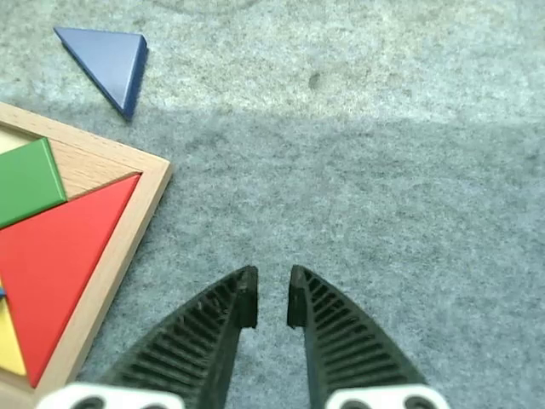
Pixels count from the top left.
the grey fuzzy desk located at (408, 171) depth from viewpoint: 19.1 cm
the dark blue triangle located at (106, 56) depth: 19.4 cm
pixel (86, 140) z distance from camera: 18.0 cm
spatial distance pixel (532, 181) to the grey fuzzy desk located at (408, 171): 6.2 cm
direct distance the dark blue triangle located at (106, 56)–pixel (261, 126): 8.5 cm
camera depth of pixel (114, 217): 16.9 cm
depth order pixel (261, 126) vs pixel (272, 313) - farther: pixel (261, 126)
